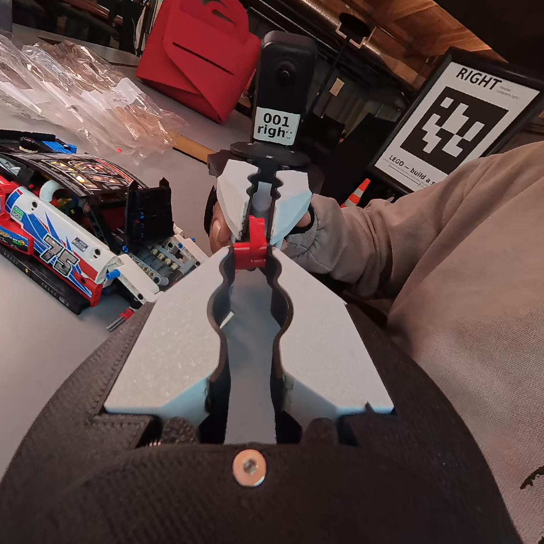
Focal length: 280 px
Out of the surface at (144, 165) and the surface at (164, 217), closest to the camera is the surface at (164, 217).
Straight-line distance, the surface at (164, 217) to the part-built race car at (37, 217): 4 inches.
Seen from the camera, the surface at (2, 289) lies further off than the surface at (362, 350) by about 4 inches.
